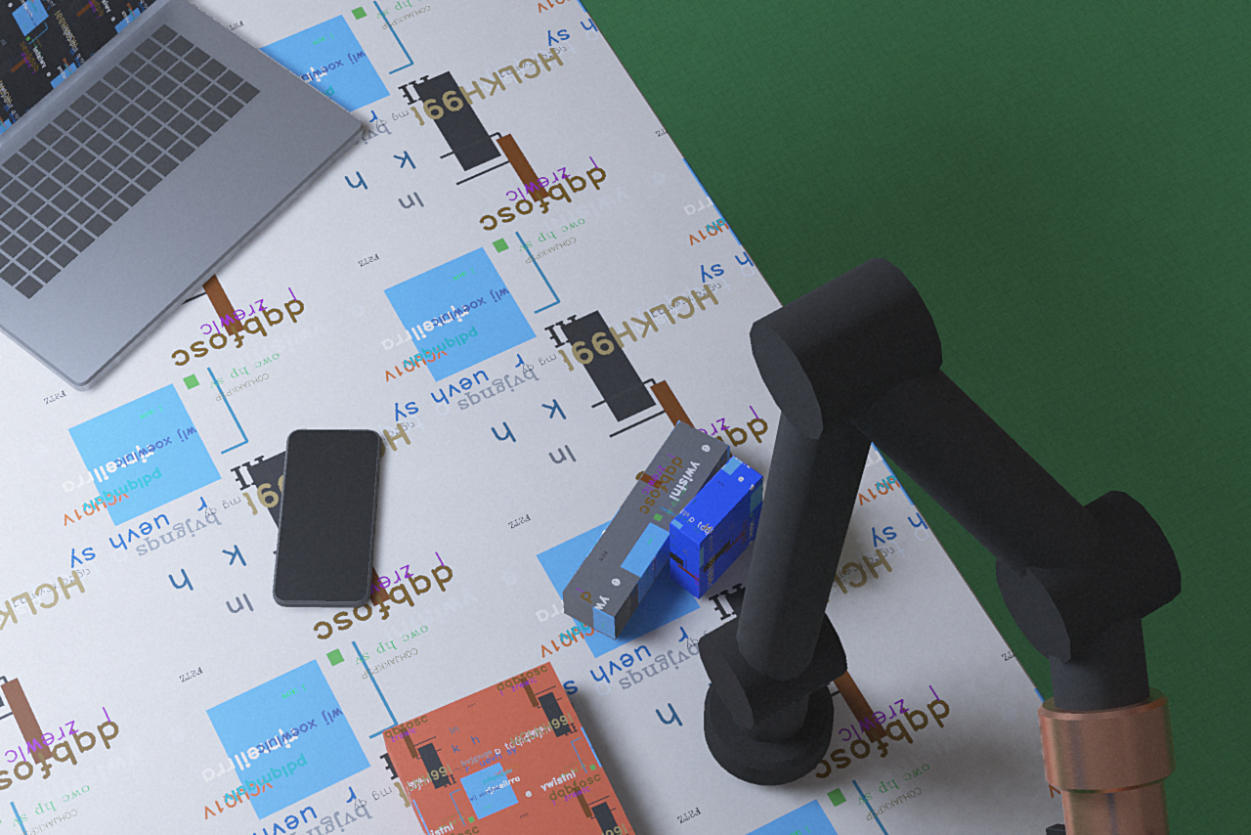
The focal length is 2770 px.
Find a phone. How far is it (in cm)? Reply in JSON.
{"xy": [327, 518], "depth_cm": 208.0}
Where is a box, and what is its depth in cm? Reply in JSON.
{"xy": [642, 532], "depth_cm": 203.7}
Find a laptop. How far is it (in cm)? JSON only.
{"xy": [138, 167], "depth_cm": 224.3}
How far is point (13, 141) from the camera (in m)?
2.260
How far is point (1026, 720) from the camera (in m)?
1.995
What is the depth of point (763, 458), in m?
2.109
